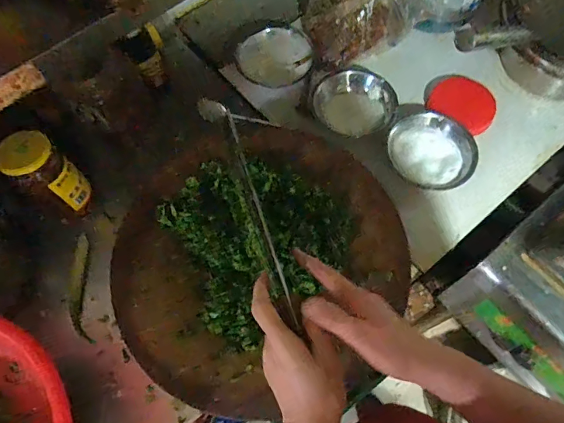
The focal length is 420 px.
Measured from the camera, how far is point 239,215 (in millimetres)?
659

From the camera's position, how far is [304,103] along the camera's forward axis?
844mm

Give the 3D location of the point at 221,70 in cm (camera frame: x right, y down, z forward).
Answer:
(-13.0, -30.4, 89.5)

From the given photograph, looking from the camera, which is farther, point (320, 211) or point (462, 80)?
point (462, 80)

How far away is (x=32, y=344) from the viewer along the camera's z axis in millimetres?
515

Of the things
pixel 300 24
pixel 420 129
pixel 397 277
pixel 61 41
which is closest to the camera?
pixel 397 277

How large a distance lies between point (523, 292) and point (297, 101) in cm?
53.3

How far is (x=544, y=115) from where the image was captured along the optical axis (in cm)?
83.5

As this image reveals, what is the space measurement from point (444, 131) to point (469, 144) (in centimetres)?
4.9

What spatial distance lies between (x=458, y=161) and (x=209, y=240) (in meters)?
0.475

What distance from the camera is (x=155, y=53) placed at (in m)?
0.811

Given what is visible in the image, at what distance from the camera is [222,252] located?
630mm

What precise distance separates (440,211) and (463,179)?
0.234 ft

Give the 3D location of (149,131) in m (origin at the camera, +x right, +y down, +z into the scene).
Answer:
(-0.260, -0.157, 0.814)

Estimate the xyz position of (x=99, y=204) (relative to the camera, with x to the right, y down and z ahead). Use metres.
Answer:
(-0.344, -0.014, 0.783)

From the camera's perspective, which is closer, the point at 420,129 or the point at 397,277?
the point at 397,277

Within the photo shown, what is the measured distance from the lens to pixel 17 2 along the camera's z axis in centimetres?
63.8

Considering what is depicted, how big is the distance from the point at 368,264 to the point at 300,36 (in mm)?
519

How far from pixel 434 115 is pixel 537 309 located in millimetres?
375

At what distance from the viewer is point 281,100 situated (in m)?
0.857

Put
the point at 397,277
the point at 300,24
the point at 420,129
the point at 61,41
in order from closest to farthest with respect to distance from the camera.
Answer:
the point at 397,277
the point at 61,41
the point at 420,129
the point at 300,24

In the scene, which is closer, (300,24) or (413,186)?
(413,186)

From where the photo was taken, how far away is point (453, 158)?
0.771 meters
